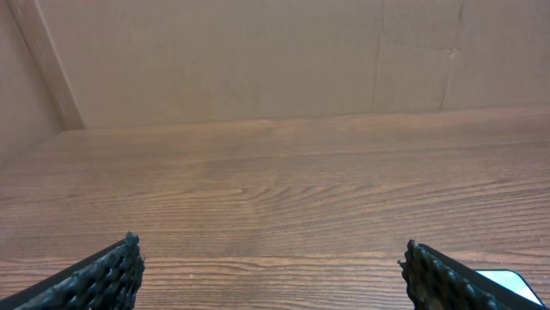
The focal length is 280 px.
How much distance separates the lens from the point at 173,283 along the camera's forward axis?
278 millimetres

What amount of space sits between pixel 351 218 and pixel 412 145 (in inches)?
8.47

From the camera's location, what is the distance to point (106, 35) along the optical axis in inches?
21.77

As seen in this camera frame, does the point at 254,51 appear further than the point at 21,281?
Yes

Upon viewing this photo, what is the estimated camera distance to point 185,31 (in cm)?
54.3

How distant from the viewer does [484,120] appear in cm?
53.7

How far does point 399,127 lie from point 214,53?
1.289 feet

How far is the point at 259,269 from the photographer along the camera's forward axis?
0.286 metres

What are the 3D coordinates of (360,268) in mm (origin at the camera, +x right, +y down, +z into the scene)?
(84, 112, 277)

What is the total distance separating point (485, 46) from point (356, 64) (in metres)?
0.245

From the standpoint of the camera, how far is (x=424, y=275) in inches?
3.32

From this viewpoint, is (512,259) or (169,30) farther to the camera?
(169,30)

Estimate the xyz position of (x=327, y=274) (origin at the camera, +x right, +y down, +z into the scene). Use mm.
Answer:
(51, 117, 274)

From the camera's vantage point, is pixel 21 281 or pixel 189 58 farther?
pixel 189 58

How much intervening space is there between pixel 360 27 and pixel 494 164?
0.325 m

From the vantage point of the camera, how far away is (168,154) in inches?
20.31

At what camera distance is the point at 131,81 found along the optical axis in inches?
23.46

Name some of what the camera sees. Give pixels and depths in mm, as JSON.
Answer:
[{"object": "brown cardboard wall", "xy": [257, 59], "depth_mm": 563}]
